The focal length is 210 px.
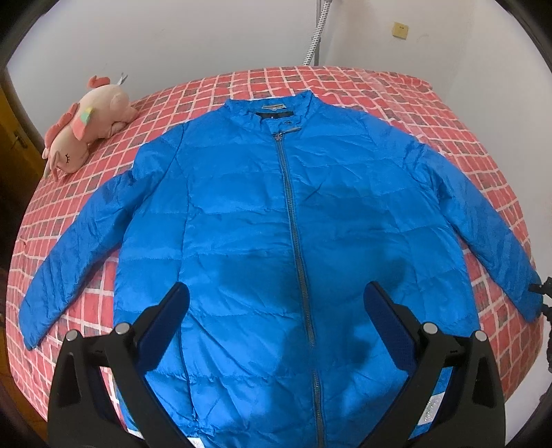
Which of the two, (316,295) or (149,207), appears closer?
(316,295)

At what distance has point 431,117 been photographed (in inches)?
15.47

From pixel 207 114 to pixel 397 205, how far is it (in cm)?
35.1

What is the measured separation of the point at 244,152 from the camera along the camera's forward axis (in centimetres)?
29.9

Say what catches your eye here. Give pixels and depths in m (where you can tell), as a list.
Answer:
- red checked cover (449,138): 0.353 m
- bright blue zipped puffer jacket (242,214): 0.245 m
- pink plush toy (86,131)
- striped hose (316,34)

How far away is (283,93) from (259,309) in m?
0.445

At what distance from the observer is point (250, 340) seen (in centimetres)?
17.2

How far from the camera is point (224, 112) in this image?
0.340m

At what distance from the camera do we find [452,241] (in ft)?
0.696

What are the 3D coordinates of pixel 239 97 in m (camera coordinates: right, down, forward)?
(-0.085, -0.297, 0.416)

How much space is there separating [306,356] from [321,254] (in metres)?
0.103

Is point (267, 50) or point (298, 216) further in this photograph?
point (267, 50)

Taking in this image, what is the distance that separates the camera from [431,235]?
219 mm

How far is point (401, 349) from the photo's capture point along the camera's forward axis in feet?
0.211

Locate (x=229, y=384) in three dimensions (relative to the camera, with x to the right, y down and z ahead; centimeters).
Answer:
(-4.3, 14.5, 15.3)

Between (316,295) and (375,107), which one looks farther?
(375,107)

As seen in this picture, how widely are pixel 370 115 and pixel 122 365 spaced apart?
461mm

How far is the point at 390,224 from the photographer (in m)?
0.229
